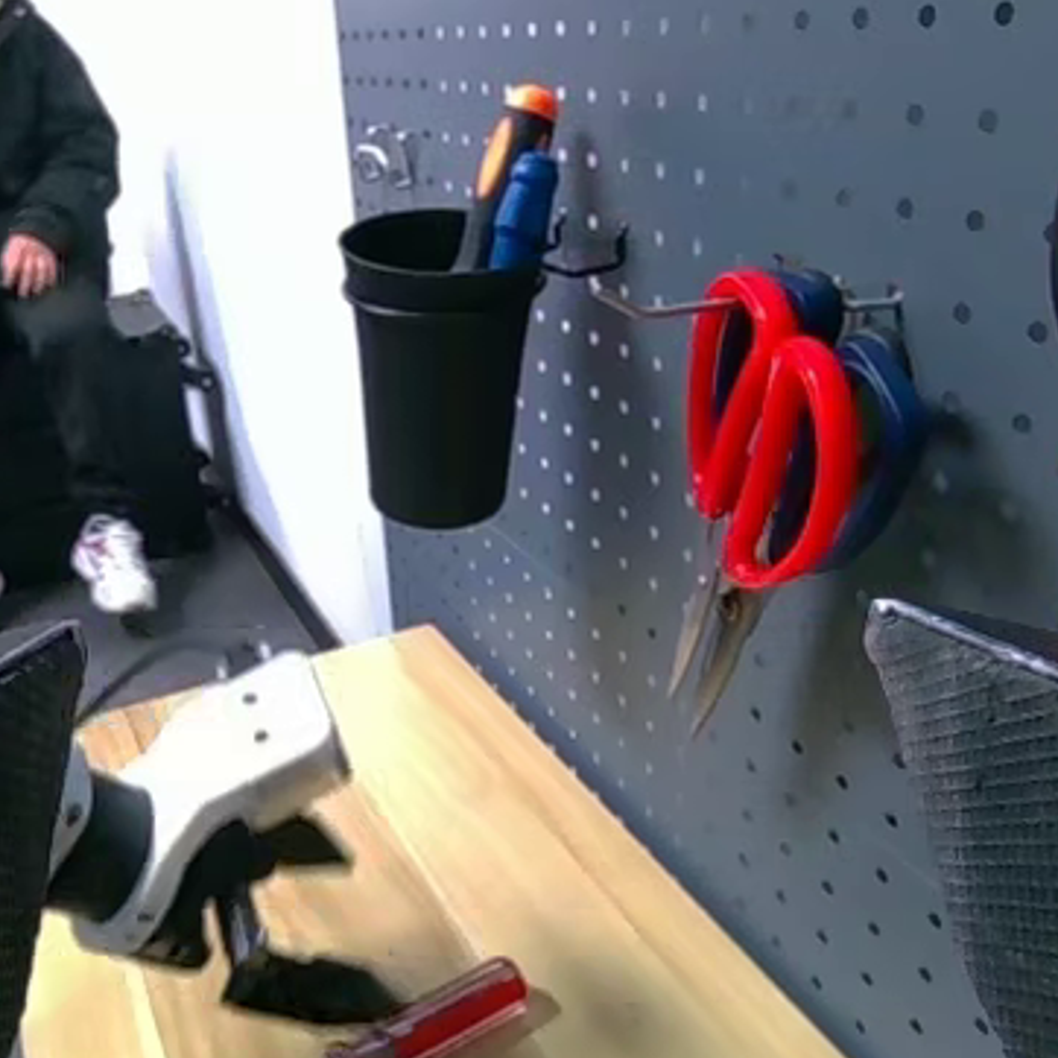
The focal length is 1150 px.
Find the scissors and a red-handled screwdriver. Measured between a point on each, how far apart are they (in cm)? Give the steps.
Scissors: at (828, 495), depth ≈ 30.7 cm
Red-handled screwdriver: at (469, 1006), depth ≈ 46.8 cm
Gap in the image plane ≈ 21.4 cm
Depth gap = 46.8 - 30.7 = 16.1 cm
Total distance = √(gap in the image plane² + depth gap²) = √(21.4² + 16.1²) = 26.8 cm
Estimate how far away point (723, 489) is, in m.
0.341
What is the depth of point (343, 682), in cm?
71.6
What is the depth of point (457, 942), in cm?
51.1
